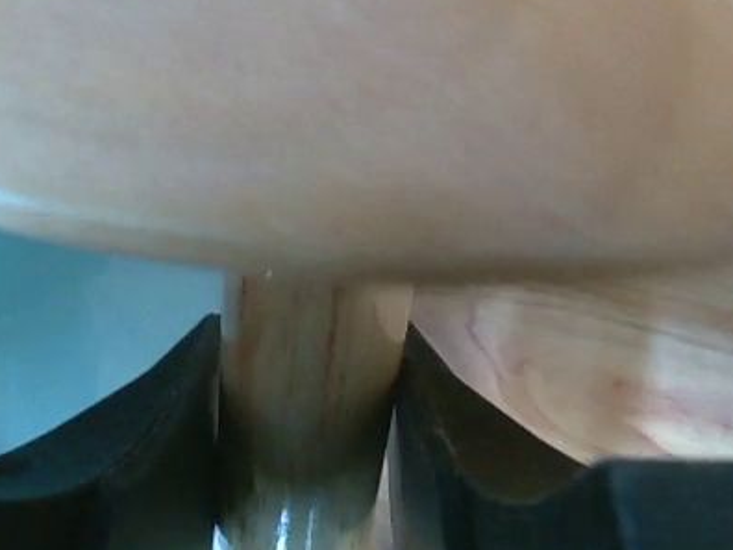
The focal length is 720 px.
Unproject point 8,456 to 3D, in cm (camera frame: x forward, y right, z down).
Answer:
(7.7, -3.9, 2.0)

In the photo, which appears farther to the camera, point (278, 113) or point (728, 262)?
point (728, 262)

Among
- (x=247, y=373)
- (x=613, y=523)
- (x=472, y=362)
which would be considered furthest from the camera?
(x=472, y=362)

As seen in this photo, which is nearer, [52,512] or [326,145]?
[52,512]

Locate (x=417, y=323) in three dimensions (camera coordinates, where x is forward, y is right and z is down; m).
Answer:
(0.200, 0.014, 0.013)

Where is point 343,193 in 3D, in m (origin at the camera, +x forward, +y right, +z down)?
(0.091, -0.003, -0.010)

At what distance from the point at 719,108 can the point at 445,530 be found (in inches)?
3.47

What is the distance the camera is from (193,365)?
4.45 inches

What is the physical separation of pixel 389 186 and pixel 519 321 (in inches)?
3.51

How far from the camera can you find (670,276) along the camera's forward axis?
0.14 m

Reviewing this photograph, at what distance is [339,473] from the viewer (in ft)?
0.38

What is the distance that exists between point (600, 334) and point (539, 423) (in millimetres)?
33

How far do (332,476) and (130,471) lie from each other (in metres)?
0.05

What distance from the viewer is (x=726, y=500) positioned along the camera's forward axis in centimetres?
3.3

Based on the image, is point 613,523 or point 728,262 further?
point 728,262

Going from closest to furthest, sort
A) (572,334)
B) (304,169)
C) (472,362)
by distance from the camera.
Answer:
(304,169)
(572,334)
(472,362)

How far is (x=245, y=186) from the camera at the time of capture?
89 mm

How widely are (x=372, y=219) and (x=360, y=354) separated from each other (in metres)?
0.03

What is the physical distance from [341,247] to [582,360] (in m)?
0.09

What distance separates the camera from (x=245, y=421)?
0.12 meters

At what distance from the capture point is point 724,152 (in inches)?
4.73

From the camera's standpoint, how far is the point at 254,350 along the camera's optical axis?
10.9cm

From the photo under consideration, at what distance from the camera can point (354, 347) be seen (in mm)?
108
